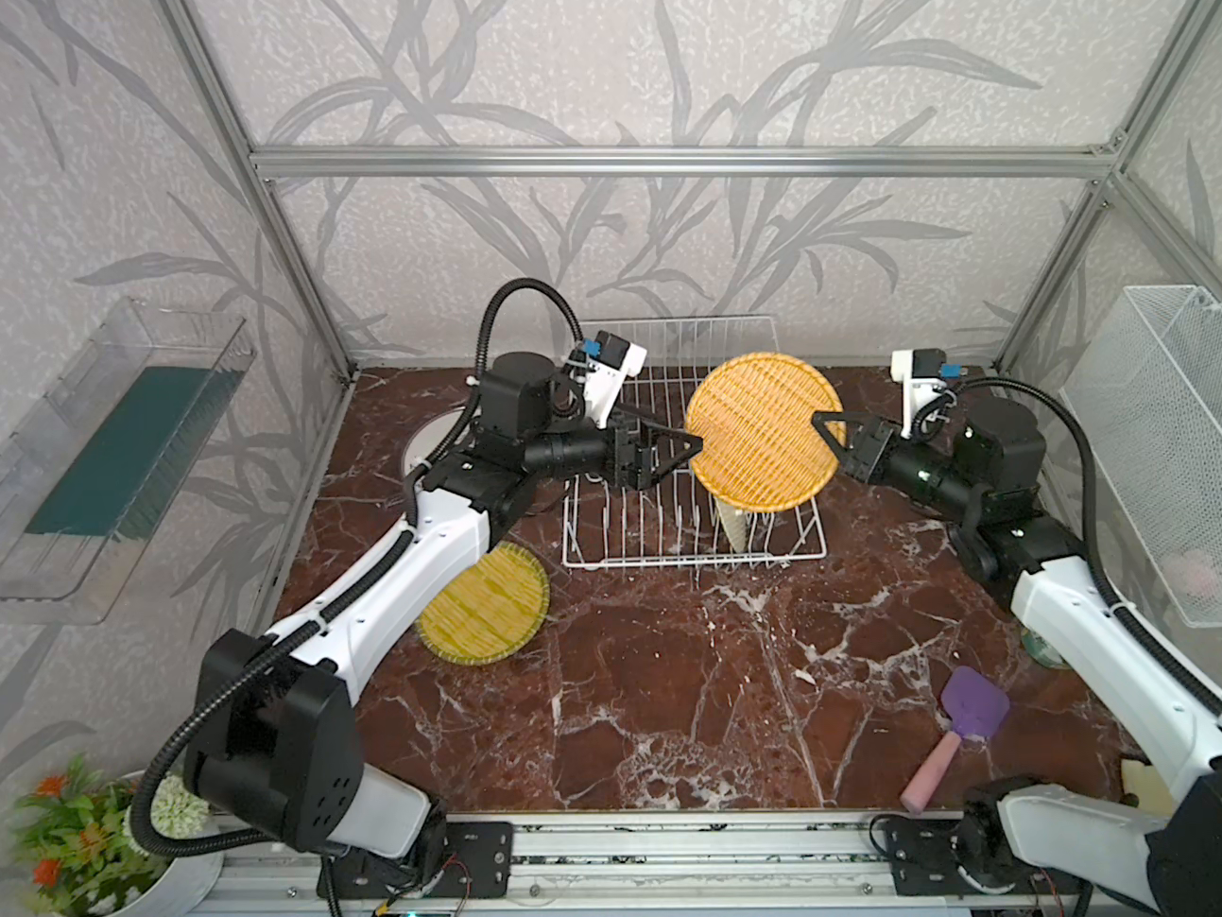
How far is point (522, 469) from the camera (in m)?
0.63
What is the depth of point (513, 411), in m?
0.60
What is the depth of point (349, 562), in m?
0.99
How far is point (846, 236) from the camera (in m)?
1.09
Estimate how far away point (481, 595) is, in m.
0.96
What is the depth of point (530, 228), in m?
1.07
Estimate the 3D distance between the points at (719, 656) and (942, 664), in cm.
28.7
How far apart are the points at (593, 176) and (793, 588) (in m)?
0.65
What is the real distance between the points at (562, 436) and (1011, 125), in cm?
76.9
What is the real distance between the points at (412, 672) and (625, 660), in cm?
27.2
